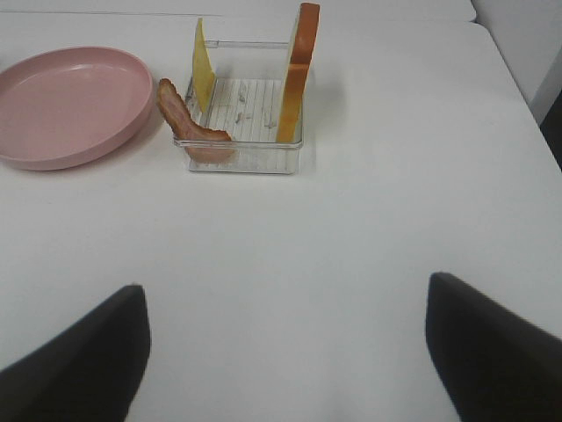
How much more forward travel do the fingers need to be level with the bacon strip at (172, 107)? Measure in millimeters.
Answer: Moving straight along its axis, the tool tip reaches the level of the bacon strip at (172, 107) after 338 millimeters.
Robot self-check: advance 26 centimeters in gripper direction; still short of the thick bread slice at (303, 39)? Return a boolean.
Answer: True
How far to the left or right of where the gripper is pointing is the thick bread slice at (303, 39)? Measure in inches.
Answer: The left/right displacement of the thick bread slice at (303, 39) relative to the tool tip is 1.1 inches to the right.
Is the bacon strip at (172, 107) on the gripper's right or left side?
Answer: To reach the bacon strip at (172, 107), the hand has to go left.
